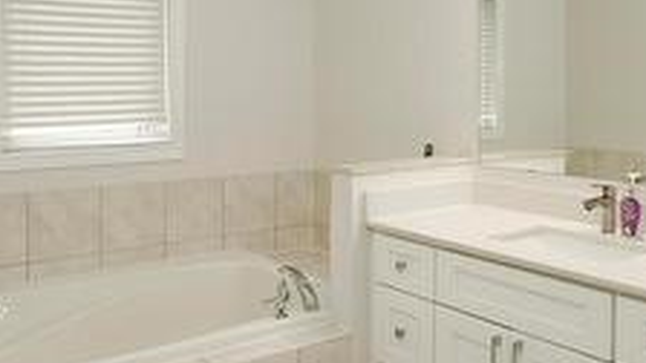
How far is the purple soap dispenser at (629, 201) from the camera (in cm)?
201.0
